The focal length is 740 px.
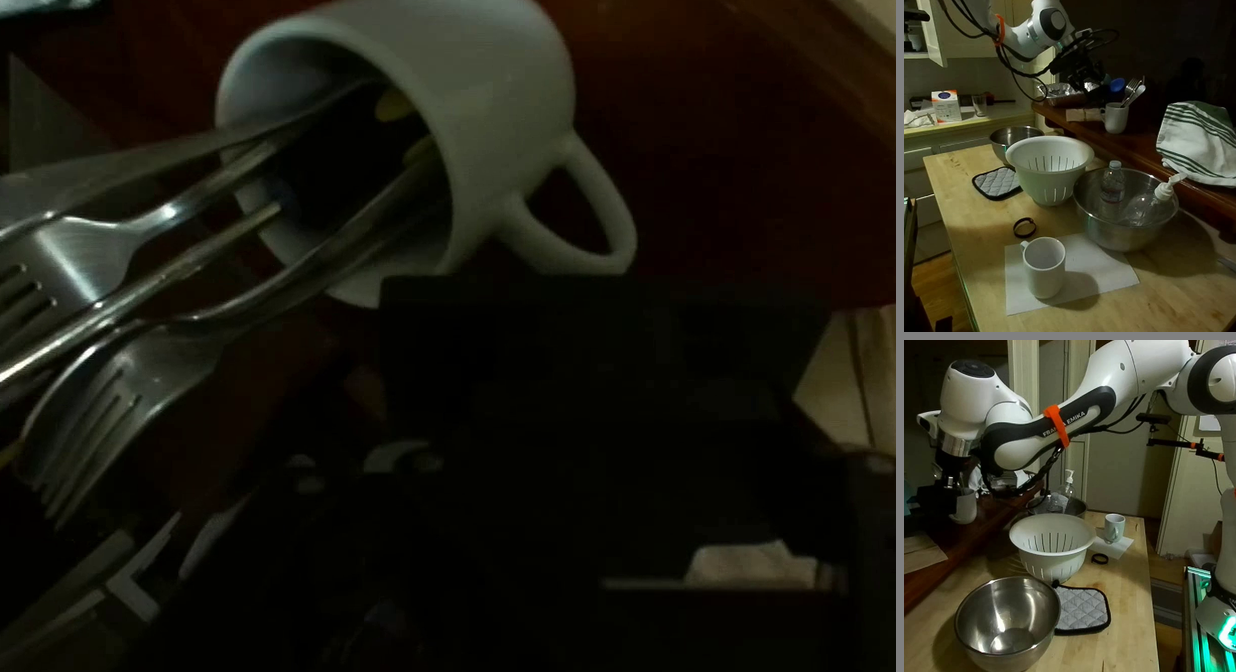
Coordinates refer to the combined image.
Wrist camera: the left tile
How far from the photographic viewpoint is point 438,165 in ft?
0.715

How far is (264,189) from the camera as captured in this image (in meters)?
0.224

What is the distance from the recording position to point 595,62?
25.2cm

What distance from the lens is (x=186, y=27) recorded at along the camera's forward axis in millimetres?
342

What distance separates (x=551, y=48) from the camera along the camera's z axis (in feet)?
0.775

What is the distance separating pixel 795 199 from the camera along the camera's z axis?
9.49 inches

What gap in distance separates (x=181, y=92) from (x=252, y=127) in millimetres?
183

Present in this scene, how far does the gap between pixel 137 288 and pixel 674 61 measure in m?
0.179

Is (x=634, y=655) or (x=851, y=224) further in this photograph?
(x=851, y=224)

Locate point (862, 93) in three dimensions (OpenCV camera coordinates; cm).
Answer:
(12.5, -7.3, 22.0)

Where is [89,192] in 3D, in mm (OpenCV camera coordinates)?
(-95, -38, 199)

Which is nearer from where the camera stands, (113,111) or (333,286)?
(333,286)

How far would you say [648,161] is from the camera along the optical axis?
26.0cm

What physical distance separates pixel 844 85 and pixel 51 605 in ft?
14.994

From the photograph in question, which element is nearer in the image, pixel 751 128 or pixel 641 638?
pixel 641 638

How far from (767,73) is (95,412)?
222mm

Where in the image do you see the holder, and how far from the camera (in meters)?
[488, 97], 0.199 meters

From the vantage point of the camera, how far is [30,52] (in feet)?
1.354
